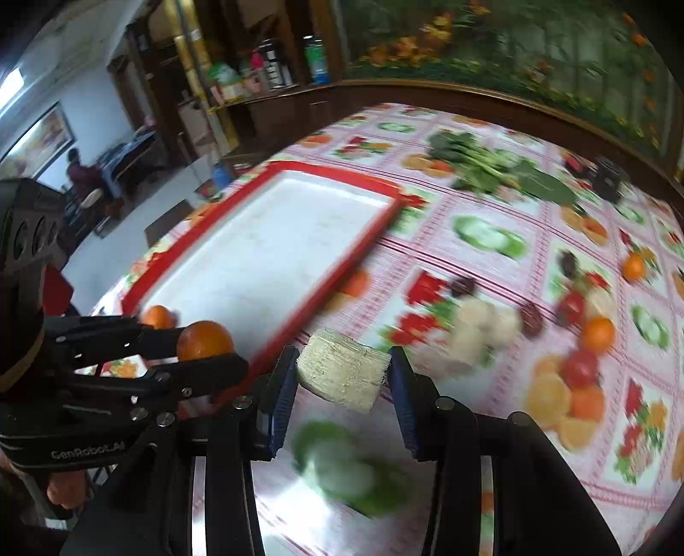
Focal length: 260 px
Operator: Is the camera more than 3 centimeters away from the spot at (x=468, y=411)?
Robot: Yes
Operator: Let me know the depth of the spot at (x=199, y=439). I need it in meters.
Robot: 0.064 meters
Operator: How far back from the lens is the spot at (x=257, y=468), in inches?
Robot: 5.7 inches
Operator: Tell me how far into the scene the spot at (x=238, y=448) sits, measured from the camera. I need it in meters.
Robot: 0.057 meters
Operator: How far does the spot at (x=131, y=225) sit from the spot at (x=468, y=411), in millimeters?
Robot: 3247 millimeters
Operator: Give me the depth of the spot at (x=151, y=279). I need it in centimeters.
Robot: 25.9 centimeters
